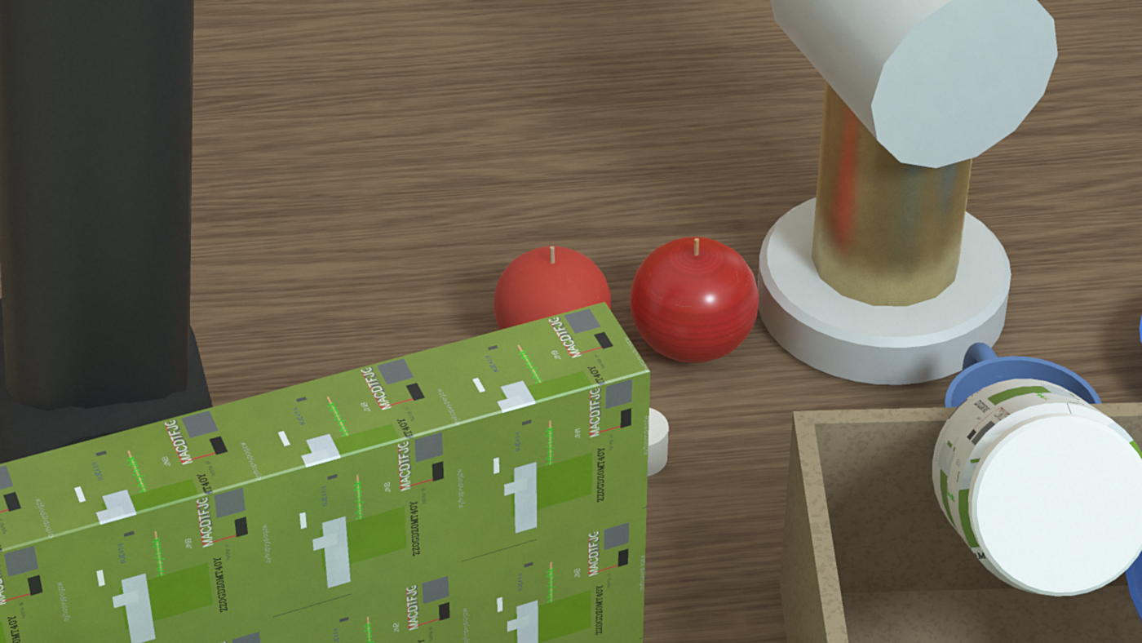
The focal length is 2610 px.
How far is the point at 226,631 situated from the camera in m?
1.138

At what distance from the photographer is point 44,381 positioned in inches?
45.80

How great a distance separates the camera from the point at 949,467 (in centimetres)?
117.6

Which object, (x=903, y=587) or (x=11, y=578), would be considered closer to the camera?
(x=11, y=578)

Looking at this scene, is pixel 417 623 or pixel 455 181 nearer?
pixel 417 623

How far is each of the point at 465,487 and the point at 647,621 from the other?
197 mm

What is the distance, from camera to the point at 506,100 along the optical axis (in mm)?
1634

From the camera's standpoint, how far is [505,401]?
3.690 ft

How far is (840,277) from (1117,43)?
35.8 centimetres

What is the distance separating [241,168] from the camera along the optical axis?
1.581 metres

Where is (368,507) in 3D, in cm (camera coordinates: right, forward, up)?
(-8.7, 112.4, -8.0)

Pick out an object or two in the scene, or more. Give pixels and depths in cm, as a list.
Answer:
- jar (1041,487): 112.1 cm

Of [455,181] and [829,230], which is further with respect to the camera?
[455,181]

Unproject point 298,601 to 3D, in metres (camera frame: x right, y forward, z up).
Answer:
(-0.120, 1.144, -0.123)

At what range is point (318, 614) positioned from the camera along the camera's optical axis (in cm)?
115.4

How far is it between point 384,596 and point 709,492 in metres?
0.261

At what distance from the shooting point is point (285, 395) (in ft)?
3.700

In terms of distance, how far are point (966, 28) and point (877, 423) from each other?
0.683ft
